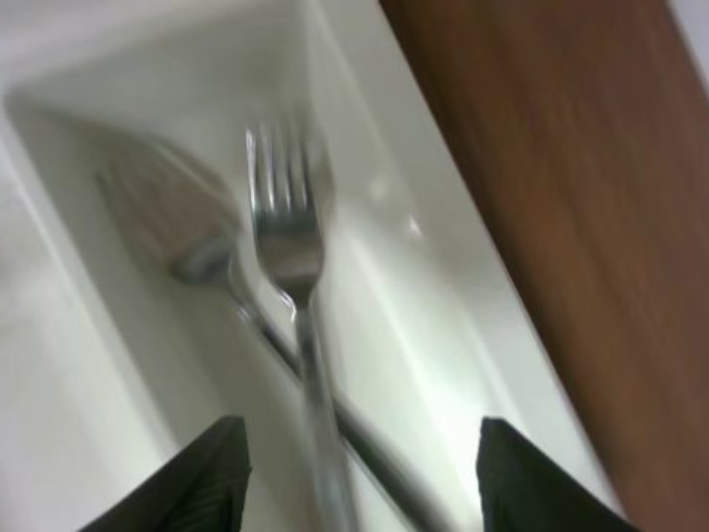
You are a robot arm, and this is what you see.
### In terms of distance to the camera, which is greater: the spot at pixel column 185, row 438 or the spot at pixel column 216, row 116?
spot at pixel column 216, row 116

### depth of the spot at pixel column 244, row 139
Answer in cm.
18.4

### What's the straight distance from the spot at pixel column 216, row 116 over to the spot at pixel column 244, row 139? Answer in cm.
1.3

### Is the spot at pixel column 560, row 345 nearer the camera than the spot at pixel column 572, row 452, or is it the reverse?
spot at pixel column 572, row 452

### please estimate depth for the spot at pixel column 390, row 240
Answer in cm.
17.7

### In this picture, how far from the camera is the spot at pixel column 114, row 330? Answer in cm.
13.5

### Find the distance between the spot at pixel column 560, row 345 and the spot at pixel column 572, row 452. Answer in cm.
6.7

